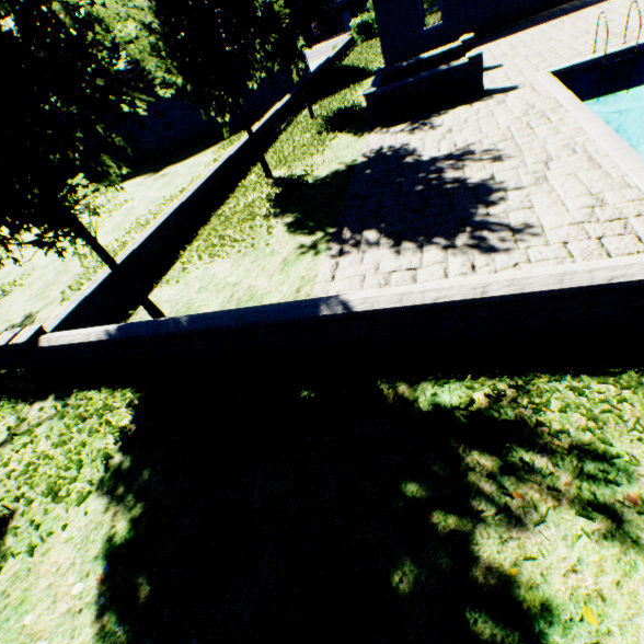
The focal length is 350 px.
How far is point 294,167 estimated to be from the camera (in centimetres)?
1189

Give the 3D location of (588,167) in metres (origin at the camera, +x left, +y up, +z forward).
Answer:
(-4.58, 2.66, 6.05)

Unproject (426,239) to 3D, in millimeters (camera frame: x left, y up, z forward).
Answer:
(-1821, 1441, 6113)

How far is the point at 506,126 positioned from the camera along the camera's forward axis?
27.6ft

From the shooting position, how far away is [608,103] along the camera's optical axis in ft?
33.7

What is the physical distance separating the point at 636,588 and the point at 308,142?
1424 centimetres

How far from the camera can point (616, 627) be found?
2.25 metres

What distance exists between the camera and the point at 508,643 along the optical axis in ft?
7.71

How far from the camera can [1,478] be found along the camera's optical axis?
5312 mm

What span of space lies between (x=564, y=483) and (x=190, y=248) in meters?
9.28

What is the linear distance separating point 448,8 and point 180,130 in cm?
1706

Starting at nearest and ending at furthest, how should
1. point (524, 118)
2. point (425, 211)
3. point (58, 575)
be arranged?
point (58, 575), point (425, 211), point (524, 118)

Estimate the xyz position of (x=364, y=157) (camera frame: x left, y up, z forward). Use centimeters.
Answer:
(-123, 481, 1023)

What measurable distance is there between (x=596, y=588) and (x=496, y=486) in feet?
2.74

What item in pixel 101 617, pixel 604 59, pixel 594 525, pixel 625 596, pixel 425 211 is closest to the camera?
pixel 625 596

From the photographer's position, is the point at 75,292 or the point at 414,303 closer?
the point at 414,303

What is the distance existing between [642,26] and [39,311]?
19324mm

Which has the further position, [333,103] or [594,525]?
[333,103]

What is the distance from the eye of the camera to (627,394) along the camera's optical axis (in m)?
3.23

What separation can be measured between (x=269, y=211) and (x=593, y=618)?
9.31 meters

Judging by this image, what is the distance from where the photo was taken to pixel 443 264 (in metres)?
5.46

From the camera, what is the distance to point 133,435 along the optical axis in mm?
5026

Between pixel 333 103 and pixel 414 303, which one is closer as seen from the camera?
pixel 414 303
